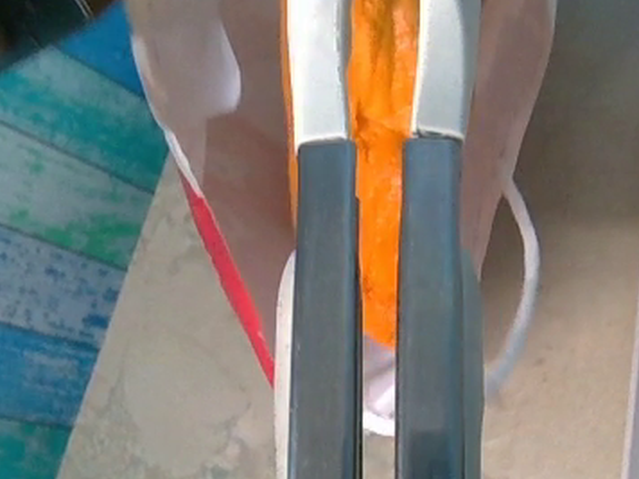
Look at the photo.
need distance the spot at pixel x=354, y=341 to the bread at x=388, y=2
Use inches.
~2.3 in.
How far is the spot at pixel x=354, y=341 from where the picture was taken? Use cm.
~8.0 cm.
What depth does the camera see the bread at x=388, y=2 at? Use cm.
~11.1 cm.
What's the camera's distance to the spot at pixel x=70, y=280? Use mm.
~669 mm.
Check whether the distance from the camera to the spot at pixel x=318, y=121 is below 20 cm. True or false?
True.
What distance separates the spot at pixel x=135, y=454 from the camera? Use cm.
~52.6 cm.
